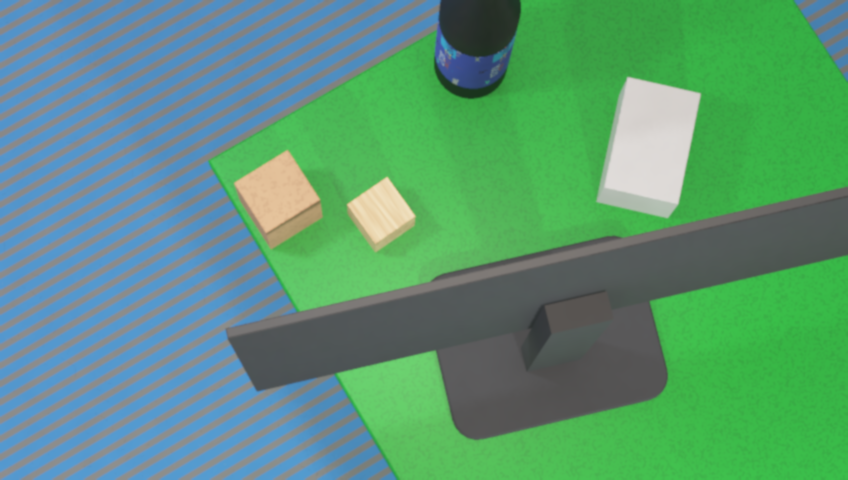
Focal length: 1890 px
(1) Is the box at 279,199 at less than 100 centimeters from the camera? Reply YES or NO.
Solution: NO.
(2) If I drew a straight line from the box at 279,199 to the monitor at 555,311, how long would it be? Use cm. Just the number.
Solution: 34
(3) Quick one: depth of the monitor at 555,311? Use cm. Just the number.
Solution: 162
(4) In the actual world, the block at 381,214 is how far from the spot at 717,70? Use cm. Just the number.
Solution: 39
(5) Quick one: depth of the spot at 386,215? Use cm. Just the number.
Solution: 186
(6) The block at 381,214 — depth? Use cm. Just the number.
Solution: 186
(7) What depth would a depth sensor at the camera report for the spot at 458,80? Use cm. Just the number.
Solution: 188
